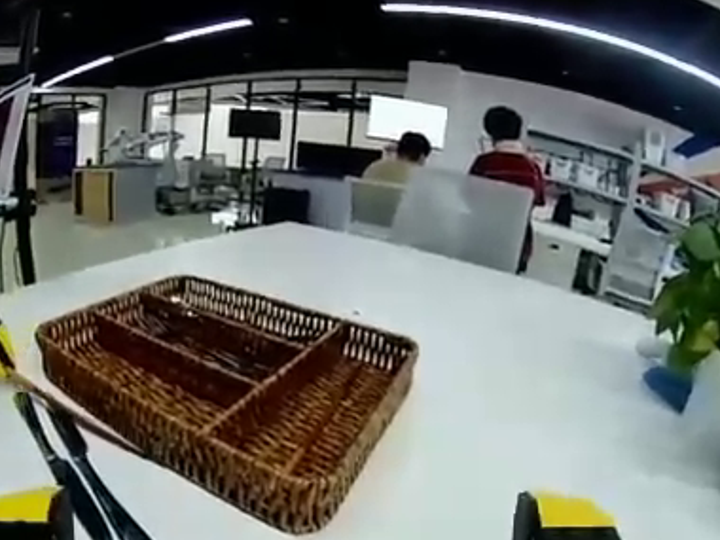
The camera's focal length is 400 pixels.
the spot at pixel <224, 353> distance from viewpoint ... 16.6 inches
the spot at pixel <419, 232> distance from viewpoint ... 50.6 inches
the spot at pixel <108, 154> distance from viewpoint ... 191.0 inches
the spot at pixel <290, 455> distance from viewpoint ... 11.5 inches
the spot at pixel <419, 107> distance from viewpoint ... 116.5 inches
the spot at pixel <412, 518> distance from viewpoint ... 10.0 inches
